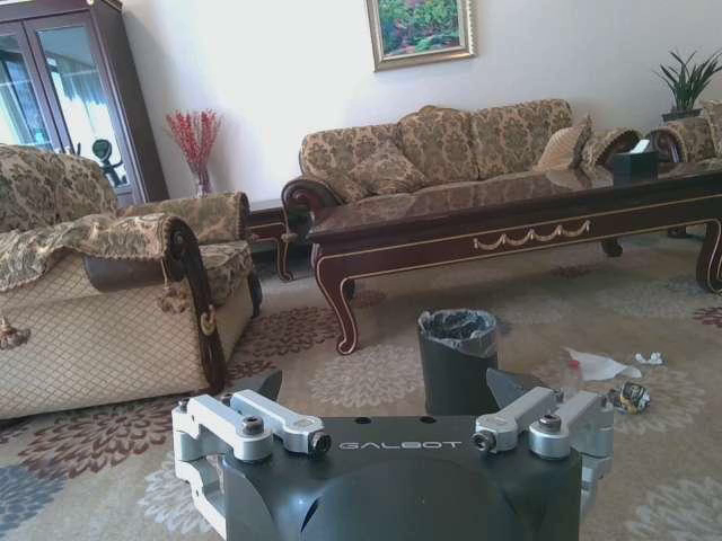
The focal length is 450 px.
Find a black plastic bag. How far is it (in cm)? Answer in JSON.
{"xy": [457, 326], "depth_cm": 134.0}
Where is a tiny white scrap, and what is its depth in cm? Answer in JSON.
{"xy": [652, 360], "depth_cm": 137.9}
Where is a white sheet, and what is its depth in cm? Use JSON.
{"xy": [597, 366], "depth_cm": 138.3}
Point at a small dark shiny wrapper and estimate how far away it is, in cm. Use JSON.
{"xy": [627, 395], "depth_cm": 118.9}
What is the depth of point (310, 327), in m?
2.135
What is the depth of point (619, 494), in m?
0.925
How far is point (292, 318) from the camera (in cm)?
229.6
